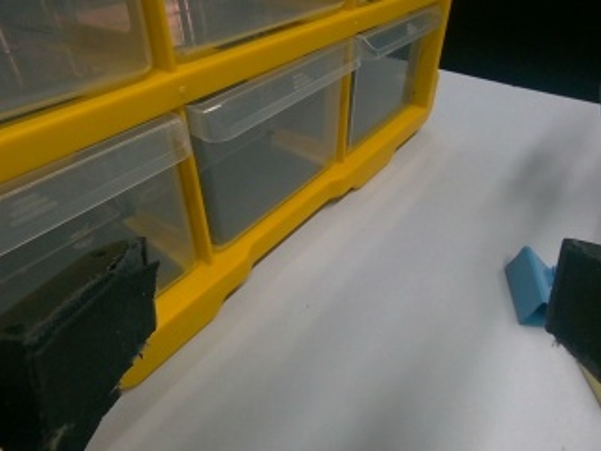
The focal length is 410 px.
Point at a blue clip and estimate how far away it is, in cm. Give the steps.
Position in the image: (530, 277)
Endpoints: (529, 247), (529, 324)
Span in pixels = 324 - 247 = 77 px
Actual span ≈ 4.3 cm
Depth = focal length · actual span / span in pixels = 410 · 4.3 / 77 = 22.9 cm
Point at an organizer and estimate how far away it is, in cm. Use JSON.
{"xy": [2, 239], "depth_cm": 11.1}
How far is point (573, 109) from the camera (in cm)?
41.3
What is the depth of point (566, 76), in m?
0.484
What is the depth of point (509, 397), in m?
0.181
